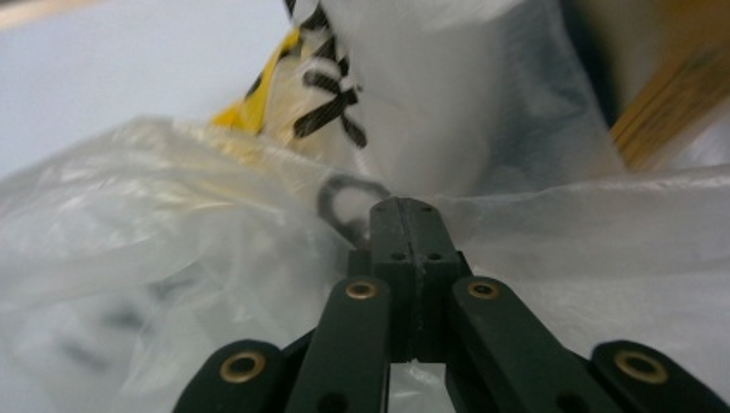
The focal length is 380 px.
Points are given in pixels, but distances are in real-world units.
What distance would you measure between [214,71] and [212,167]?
0.08m

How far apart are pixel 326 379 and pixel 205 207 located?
12.4cm

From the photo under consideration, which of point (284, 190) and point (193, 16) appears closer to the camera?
point (284, 190)

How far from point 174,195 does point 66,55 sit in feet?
0.42

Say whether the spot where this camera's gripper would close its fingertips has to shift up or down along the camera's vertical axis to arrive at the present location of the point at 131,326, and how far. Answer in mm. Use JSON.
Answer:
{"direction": "down", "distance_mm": 33}

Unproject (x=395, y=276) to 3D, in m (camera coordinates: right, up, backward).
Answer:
(0.006, -0.015, -0.079)

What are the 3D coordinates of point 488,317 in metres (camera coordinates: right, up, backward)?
(0.021, -0.019, -0.064)

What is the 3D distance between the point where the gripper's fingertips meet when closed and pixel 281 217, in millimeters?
61

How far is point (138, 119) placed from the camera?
0.601 ft

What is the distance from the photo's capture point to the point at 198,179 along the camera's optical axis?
16.3cm

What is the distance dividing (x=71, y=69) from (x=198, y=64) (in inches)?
2.59

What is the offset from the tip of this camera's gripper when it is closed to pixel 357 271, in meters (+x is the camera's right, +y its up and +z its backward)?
(-0.011, -0.007, 0.028)

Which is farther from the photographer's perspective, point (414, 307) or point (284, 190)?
point (284, 190)

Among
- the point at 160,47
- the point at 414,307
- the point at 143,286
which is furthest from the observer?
the point at 160,47

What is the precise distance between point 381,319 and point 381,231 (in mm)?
30

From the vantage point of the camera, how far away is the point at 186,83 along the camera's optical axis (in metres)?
0.20

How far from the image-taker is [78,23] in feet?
0.75

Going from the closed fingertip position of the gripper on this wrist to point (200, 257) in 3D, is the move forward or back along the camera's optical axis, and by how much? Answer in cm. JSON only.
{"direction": "forward", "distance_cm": 3.0}

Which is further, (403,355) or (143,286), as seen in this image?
(143,286)

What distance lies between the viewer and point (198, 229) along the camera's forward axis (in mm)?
150

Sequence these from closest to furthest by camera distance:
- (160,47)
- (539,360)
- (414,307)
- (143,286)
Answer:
(539,360) → (414,307) → (143,286) → (160,47)

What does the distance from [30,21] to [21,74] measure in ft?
0.18

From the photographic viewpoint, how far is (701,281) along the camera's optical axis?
0.15 metres

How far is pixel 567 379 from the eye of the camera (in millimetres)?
50

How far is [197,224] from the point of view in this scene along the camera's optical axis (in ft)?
0.50

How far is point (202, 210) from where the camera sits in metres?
0.16

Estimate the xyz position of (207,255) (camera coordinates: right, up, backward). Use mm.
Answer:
(-61, -19, -144)
